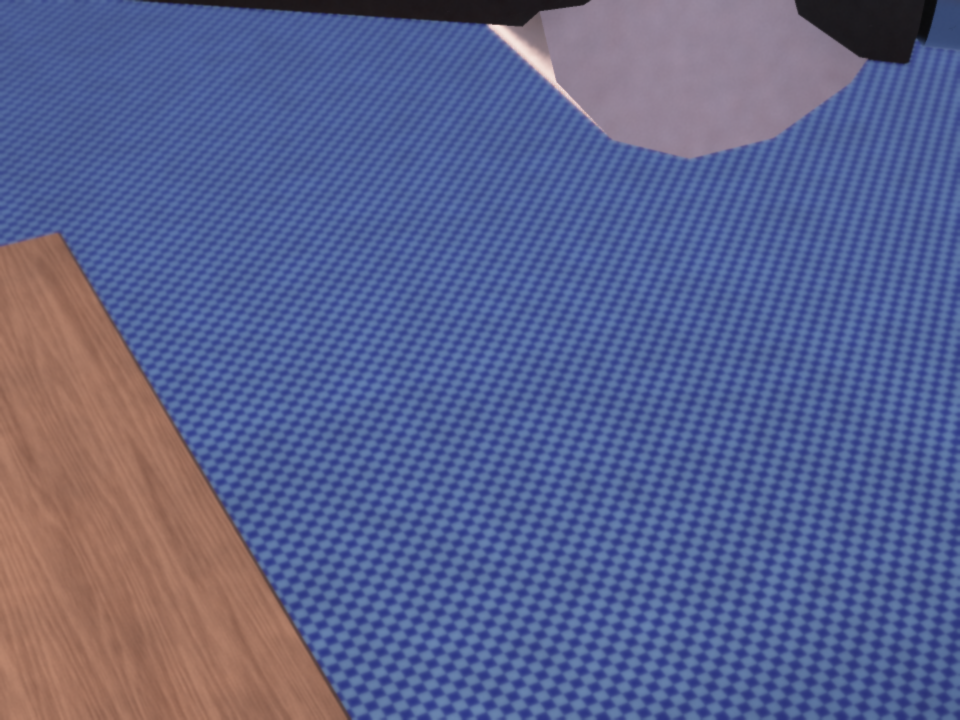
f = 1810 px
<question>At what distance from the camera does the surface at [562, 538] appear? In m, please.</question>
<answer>2.10</answer>
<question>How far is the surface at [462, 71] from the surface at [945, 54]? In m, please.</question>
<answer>0.84</answer>
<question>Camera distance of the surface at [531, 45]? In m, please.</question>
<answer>0.38</answer>
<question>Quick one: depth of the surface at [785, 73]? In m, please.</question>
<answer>0.40</answer>
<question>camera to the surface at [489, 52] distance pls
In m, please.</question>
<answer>3.18</answer>
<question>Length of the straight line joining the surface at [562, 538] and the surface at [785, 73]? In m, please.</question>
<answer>1.72</answer>
